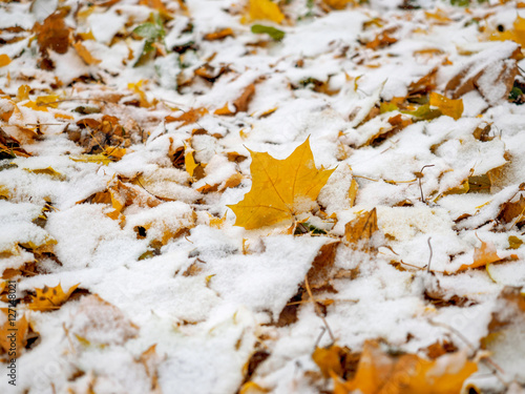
What's the yellow maple leaf near [279, 188]'s width in inches? 4.2 inches
Now find how far the yellow maple leaf near [279, 188] is from the thin stick near [318, 309]. (Unit: inches) 5.3 inches
How far does the camera sit from the brown leaf near [485, 76] in inches? 25.9 inches
